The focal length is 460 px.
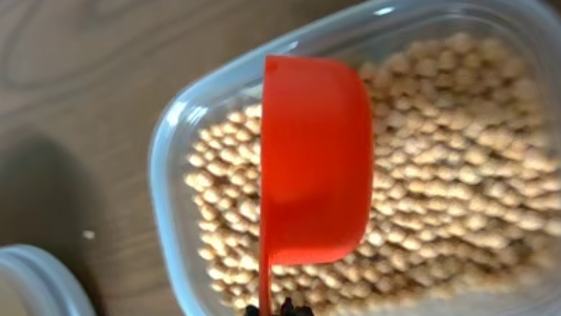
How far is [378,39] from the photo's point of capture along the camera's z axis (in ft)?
0.536

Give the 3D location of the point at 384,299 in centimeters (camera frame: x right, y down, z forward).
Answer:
(3.9, 5.4, 17.0)

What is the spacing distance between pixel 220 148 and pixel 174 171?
2.2 cm

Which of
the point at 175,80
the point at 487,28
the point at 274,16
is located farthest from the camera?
the point at 175,80

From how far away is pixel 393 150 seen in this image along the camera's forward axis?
173 millimetres

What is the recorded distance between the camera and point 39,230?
0.341 meters

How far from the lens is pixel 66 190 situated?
1.074 ft

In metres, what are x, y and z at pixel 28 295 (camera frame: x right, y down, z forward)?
(-0.165, 0.090, 0.284)

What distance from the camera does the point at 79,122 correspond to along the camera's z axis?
32.0 cm

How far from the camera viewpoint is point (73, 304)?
0.295 m

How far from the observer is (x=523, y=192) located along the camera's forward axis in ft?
0.523

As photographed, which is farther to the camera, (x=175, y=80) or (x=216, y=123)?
(x=175, y=80)

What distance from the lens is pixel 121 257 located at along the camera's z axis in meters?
0.303

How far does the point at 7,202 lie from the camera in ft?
1.181

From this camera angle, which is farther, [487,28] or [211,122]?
[211,122]

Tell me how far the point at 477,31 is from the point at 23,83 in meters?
0.330

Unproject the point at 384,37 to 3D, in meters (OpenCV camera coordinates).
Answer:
(0.036, -0.042, 0.163)

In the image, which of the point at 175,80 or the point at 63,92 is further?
the point at 63,92

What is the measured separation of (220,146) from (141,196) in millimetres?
118

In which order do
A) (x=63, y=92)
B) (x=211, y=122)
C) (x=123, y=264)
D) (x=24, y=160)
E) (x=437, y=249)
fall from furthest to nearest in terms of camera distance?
(x=24, y=160) > (x=63, y=92) > (x=123, y=264) > (x=211, y=122) > (x=437, y=249)

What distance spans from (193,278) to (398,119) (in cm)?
10.6

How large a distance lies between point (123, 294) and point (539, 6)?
28.2 cm
